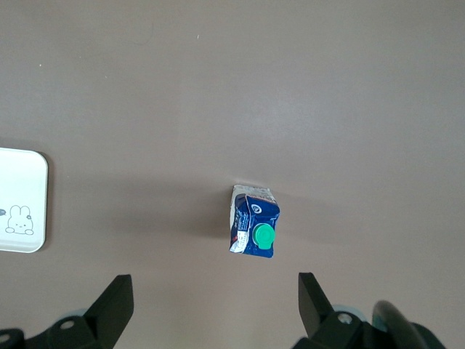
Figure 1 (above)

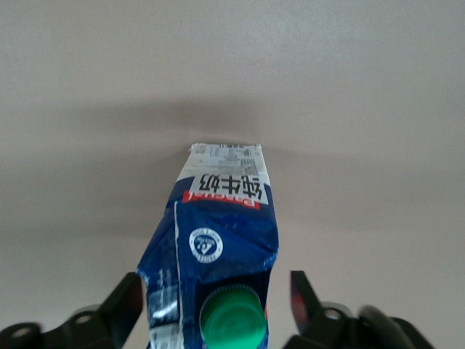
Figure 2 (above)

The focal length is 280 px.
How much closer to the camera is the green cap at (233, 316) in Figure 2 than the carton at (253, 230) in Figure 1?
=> 27.7 cm
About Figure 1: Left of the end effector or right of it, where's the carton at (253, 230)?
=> Right
